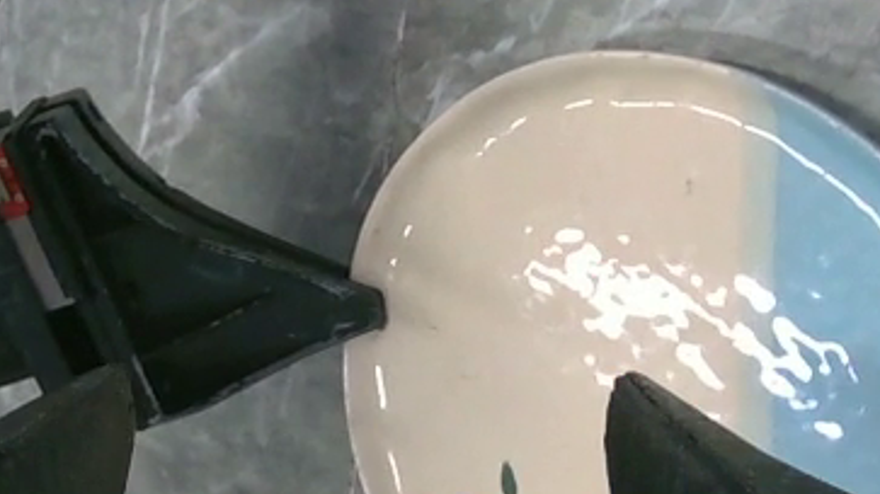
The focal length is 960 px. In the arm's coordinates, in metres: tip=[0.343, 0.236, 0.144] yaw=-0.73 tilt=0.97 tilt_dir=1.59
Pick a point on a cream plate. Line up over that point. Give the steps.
Cream plate: at (607, 216)
Where the gripper would land: (735, 270)
Offset right in the picture ≈ -0.036 m
Offset up in the picture ≈ 0.009 m
Picture right, in the arm's axes = (cos(yaw), sin(yaw)) = (cos(-0.73), sin(-0.73)) = (0.745, -0.667)
Picture up, in the arm's axes = (-sin(yaw), cos(yaw)) = (0.667, 0.745)
Move = offset right × picture right + offset up × picture up = -0.036 × (0.745, -0.667) + 0.009 × (0.667, 0.745) = (-0.021, 0.031) m
Goal = tip + move = (0.343, 0.236) + (-0.021, 0.031) = (0.322, 0.267) m
Distance to move = √((-0.021)² + 0.031²) = 0.037 m
Lined up already (within 0.02 m)? 0.037 ≥ 0.02, so no
